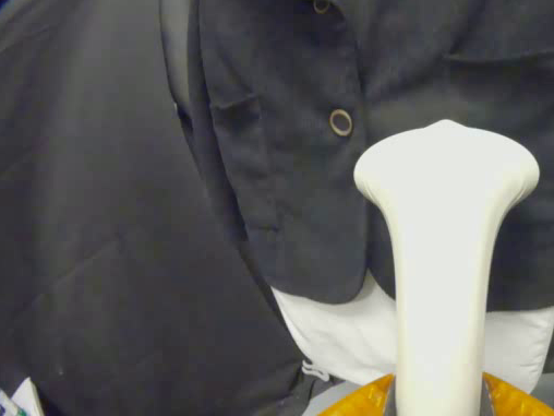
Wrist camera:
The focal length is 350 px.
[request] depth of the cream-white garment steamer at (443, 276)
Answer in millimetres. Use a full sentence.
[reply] The camera is separated from the cream-white garment steamer at (443, 276) by 112mm.
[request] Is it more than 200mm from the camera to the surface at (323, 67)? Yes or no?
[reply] Yes
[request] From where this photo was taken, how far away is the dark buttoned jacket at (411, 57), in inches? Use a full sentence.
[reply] From the lens, the dark buttoned jacket at (411, 57) is about 8.9in away.
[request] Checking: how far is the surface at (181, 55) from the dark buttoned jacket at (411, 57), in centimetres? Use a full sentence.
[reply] distance from the surface at (181, 55) to the dark buttoned jacket at (411, 57) is roughly 79.9cm
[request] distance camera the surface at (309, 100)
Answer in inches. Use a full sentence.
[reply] The range from the camera to the surface at (309, 100) is 11.3in.
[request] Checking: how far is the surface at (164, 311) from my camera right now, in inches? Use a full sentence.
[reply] Looking through the camera, the surface at (164, 311) is about 39.3in away.
